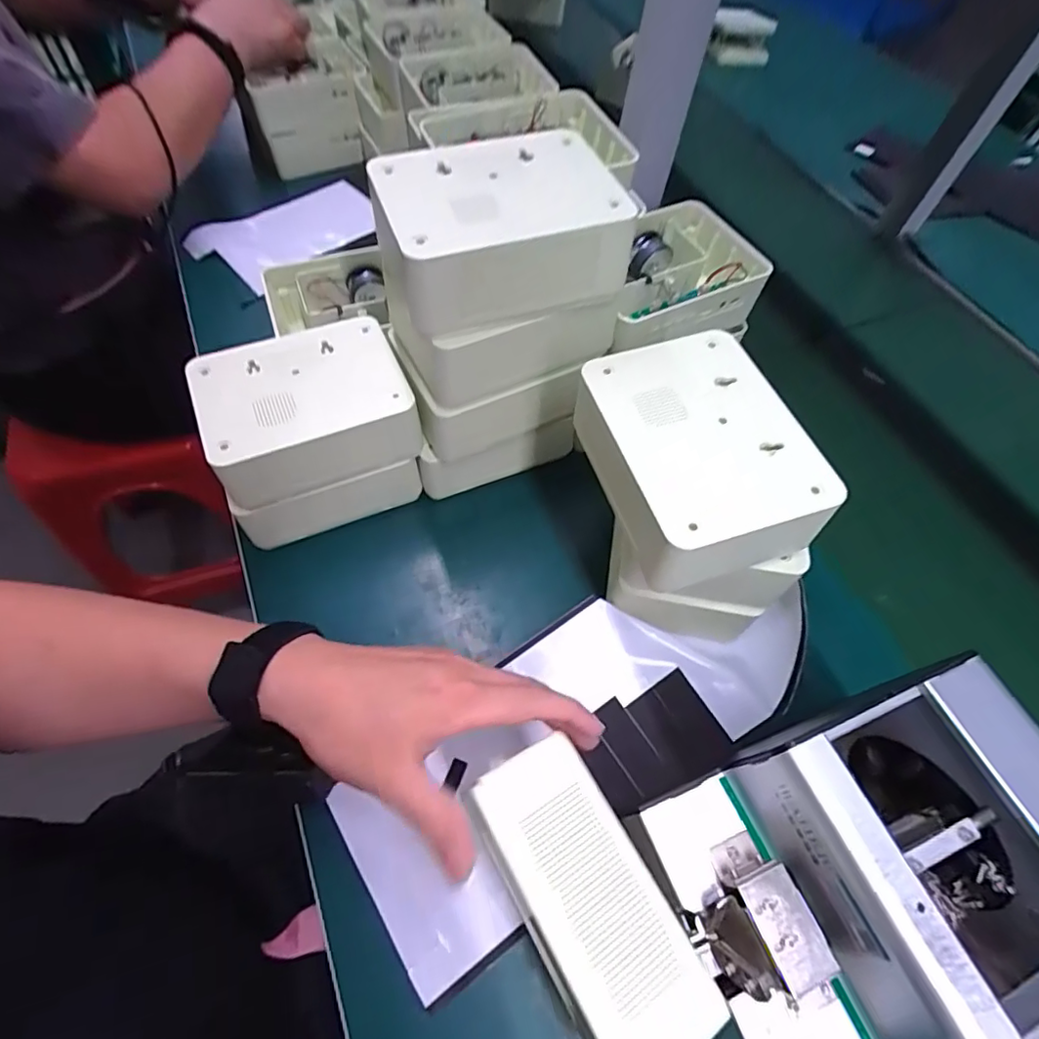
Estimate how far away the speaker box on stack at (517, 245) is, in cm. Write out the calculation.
Edge pixels: (381, 252), (637, 206)
True size ≈ 15.9 cm
Size in the image = √((637 − 381)² + (252 − 206)²) = 260 px
Focal length ≈ 550 px
Depth = focal length × true size / size in the image = 550 × 15.9 / 260 = 33.6 cm
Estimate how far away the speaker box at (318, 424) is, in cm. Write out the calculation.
Edge pixels: (200, 439), (410, 386)
True size ≈ 15.9 cm
Size in the image = √((410 − 200)² + (439 − 386)²) = 217 px
Depth = focal length × true size / size in the image = 550 × 15.9 / 217 = 40.3 cm
